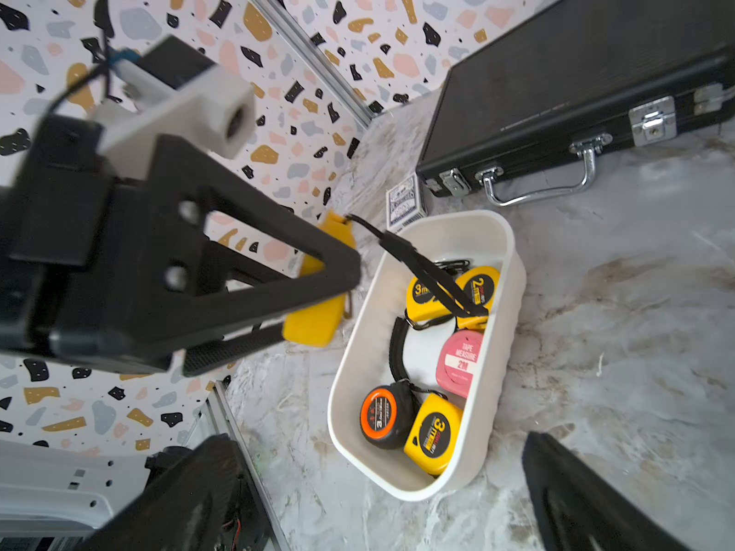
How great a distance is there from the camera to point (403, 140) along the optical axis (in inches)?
24.51

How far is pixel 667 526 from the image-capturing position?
17.5 centimetres

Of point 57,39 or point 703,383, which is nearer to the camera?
point 703,383

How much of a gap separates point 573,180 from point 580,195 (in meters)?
0.02

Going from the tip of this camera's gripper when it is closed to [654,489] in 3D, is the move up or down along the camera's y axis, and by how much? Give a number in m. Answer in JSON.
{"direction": "down", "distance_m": 0.073}

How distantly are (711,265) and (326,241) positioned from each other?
0.28 meters

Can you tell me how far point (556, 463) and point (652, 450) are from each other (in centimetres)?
18.4

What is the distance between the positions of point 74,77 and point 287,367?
1.923 feet

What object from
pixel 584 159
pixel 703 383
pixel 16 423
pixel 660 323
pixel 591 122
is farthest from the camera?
pixel 16 423

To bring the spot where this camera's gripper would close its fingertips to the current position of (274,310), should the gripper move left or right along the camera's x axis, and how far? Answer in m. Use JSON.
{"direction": "left", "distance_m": 0.036}

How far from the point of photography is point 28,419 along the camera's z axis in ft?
1.90

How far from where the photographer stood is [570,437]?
0.737 feet

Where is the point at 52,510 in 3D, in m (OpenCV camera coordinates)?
(-0.308, 0.215, 0.319)

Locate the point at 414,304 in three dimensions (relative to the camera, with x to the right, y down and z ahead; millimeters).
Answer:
(55, 32, 359)

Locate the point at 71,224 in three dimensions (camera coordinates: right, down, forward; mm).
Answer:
(-78, -12, 85)

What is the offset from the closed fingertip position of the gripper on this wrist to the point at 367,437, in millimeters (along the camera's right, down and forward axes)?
(-4, 99, 212)

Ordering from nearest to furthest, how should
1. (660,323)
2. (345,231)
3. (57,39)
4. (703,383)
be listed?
(345,231) → (703,383) → (660,323) → (57,39)

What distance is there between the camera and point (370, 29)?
0.61 meters

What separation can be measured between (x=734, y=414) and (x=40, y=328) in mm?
318

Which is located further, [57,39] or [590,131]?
[57,39]

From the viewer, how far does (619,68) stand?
10.17 inches

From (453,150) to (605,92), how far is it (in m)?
0.15

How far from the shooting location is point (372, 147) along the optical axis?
71.2cm

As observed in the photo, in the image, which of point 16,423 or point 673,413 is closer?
point 673,413

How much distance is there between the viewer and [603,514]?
2.49 inches

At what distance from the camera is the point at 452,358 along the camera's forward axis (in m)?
0.30

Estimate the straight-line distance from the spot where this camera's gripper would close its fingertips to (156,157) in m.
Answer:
0.11
